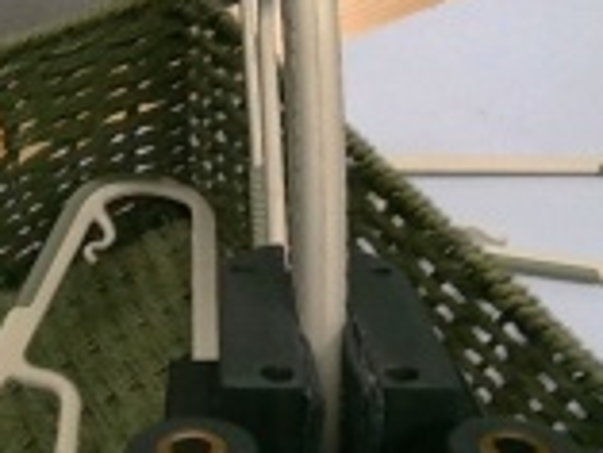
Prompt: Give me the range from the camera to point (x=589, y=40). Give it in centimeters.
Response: Around 54.0 cm.

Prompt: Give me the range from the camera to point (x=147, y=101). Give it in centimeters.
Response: Around 35.9 cm.

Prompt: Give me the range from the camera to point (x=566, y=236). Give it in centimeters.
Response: Around 42.1 cm.

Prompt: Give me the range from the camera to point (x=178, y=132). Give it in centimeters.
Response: Around 38.0 cm.

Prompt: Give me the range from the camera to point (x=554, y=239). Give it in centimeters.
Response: Around 41.8 cm.

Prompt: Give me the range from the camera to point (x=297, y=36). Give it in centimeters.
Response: Around 9.0 cm.

